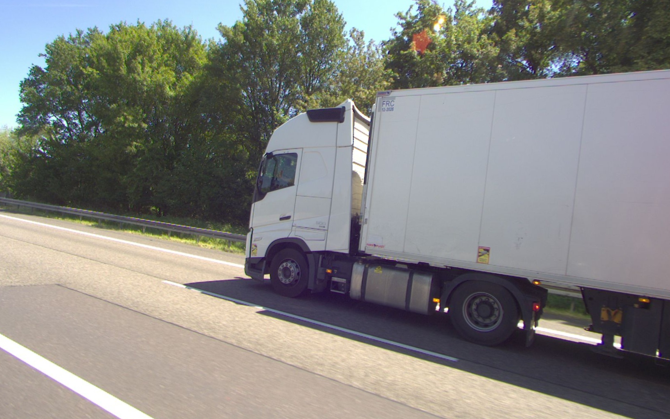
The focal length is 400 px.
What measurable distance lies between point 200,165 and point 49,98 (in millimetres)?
16432

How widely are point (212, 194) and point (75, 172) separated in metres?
14.8

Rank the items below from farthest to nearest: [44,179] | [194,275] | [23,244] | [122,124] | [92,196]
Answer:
1. [44,179]
2. [92,196]
3. [122,124]
4. [23,244]
5. [194,275]

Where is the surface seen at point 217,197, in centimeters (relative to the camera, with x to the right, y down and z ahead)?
(-715, -66, 2408)

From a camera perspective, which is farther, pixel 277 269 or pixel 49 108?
pixel 49 108

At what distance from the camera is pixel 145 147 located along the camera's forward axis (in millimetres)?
26158

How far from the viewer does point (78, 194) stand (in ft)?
101

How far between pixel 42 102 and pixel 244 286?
3331cm

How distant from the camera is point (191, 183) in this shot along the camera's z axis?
24.0m

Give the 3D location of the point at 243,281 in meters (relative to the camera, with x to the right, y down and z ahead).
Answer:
(-2.22, 1.66, 9.54)

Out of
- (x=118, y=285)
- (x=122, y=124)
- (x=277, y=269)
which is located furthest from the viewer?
(x=122, y=124)

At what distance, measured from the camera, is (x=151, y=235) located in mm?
19782

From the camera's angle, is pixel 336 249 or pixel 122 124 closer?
pixel 336 249

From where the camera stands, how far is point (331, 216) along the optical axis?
308 inches

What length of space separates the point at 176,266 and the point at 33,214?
69.2ft

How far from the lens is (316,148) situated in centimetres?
817

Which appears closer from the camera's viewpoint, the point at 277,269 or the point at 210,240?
the point at 277,269

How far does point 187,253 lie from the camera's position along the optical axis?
14.2 meters

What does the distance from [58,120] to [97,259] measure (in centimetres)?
3064

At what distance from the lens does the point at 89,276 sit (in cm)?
770

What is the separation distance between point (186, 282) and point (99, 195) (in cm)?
2423

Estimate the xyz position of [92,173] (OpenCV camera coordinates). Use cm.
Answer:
(-1809, -259, 2937)

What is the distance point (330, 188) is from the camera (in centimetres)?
787
